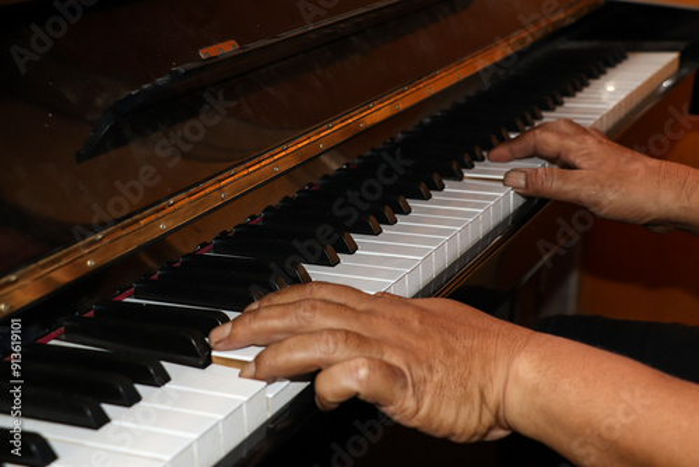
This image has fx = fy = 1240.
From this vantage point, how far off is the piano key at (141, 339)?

68.5 centimeters

